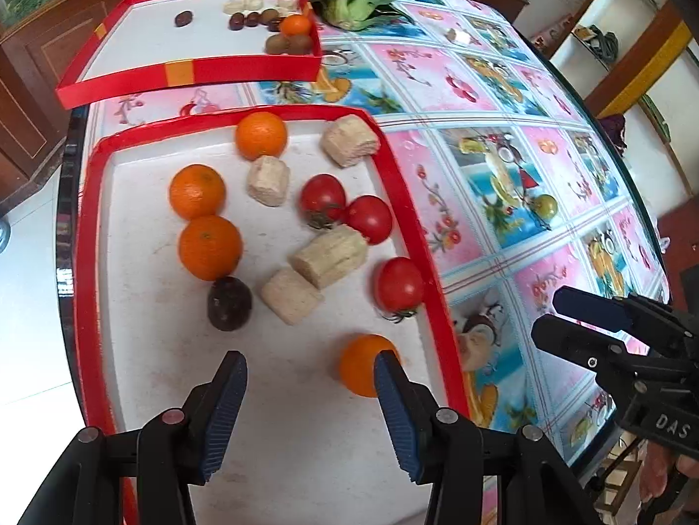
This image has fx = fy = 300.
Should the operator aim the camera further right or left to push the orange at (210, 243) out of the frame sooner?
Right.

Moving the dark fruit at (230, 301) the greatest distance sideways to touch a side border, which border, left or right, would it touch?
Right.

